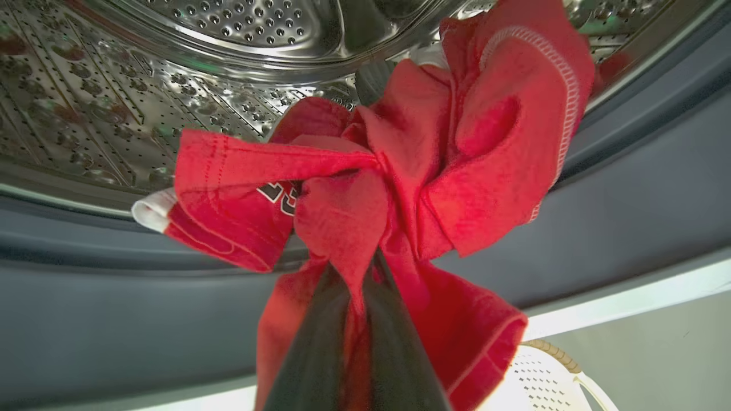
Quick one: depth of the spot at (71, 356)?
9.4 centimeters
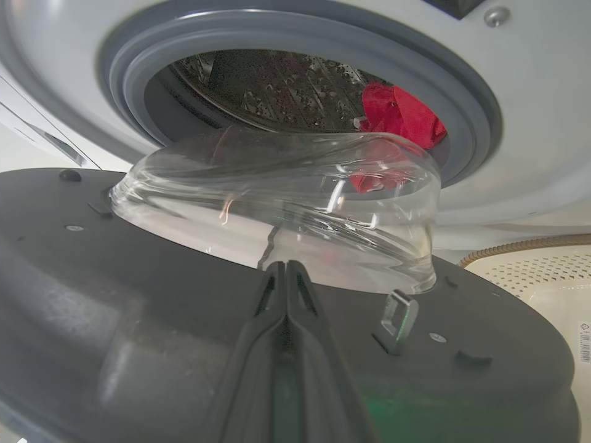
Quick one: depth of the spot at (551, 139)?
17.6 centimeters
